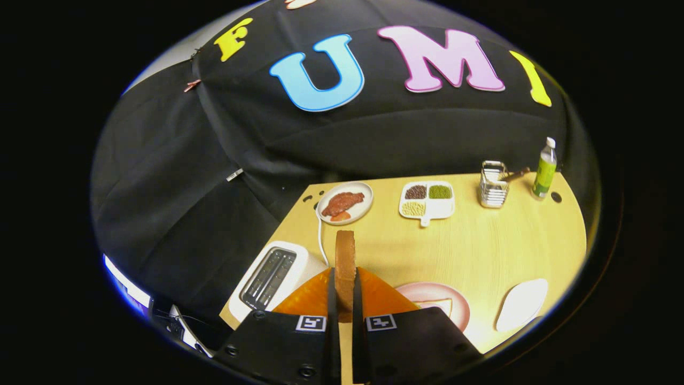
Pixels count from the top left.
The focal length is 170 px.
[request] I'd like the distance from the camera to the golden-brown bread slice @ (345, 267).
A: 24.5 cm B: 11.5 cm
[reply] B
[request] I'd like the distance from the camera to the pale pink round plate @ (459, 308).
A: 40.0 cm B: 20.0 cm C: 14.1 cm D: 28.2 cm
[reply] B
[request] I'd like the distance from the camera to point (414, 256).
A: 8.6 cm B: 17.4 cm C: 35.2 cm
[reply] C
[request] I'd like the distance from the camera to the light yellow wooden table @ (481, 251).
A: 28.2 cm B: 56.1 cm C: 7.1 cm D: 14.1 cm
[reply] A
[request] I'd like the distance from the camera to the glossy white toaster @ (275, 278).
A: 108.2 cm B: 65.9 cm C: 40.2 cm D: 24.5 cm
[reply] D
[request] I'd like the distance from the camera to point (290, 108).
A: 32.9 cm B: 19.1 cm C: 11.1 cm D: 56.7 cm
[reply] D
